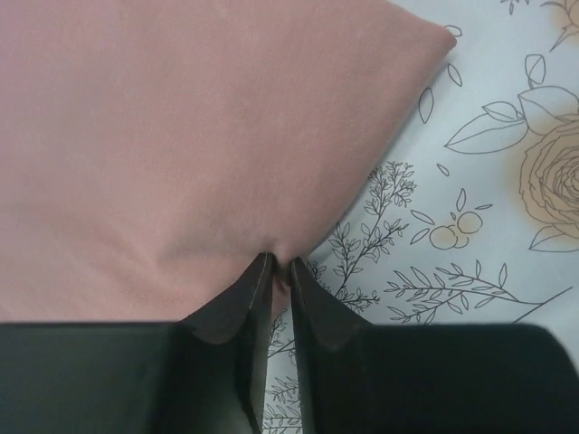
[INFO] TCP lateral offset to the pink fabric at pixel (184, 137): 4 cm to the left
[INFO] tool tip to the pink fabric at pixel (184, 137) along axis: 4 cm
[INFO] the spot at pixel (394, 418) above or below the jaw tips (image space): below
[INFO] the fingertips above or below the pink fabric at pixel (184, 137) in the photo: below
